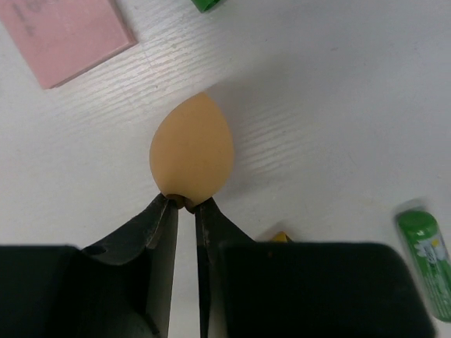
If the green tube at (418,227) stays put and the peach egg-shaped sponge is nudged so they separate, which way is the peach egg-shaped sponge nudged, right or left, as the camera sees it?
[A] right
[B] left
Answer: B
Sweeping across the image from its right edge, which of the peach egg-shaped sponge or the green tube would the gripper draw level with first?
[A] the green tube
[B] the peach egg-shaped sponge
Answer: A
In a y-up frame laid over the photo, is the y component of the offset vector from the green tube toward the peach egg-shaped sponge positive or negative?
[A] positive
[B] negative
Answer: A
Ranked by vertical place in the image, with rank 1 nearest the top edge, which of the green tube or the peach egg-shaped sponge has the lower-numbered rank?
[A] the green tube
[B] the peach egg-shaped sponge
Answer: B
